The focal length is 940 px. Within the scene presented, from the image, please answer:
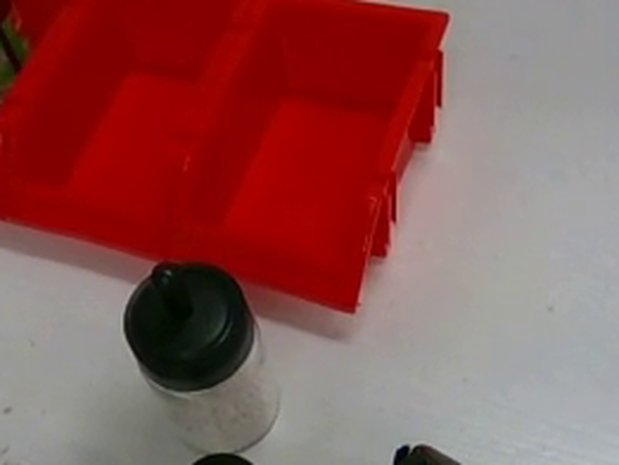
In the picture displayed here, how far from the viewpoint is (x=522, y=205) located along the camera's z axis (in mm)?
595

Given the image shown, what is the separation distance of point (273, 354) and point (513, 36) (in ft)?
0.911

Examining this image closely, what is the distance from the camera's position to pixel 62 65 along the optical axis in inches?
24.05

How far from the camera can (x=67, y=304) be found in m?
0.587

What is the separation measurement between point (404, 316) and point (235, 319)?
146mm

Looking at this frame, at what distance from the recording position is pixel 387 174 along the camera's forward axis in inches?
20.73

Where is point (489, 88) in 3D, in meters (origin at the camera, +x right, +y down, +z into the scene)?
(0.113, -0.091, 0.649)

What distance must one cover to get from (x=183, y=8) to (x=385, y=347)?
26.0 centimetres

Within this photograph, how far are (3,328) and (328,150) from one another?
23.9 centimetres

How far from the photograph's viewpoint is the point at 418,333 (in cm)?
55.3

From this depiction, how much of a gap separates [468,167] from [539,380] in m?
0.150

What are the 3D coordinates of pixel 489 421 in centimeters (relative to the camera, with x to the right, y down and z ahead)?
(9.6, 10.2, 51.8)

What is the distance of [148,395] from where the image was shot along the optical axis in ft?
1.791

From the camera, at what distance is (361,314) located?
0.563 metres

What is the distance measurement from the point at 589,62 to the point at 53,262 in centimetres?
36.9

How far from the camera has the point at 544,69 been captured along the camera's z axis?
2.140ft

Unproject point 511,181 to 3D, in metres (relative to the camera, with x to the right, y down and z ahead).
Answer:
(0.120, -0.029, 0.605)

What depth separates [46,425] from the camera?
53.9cm
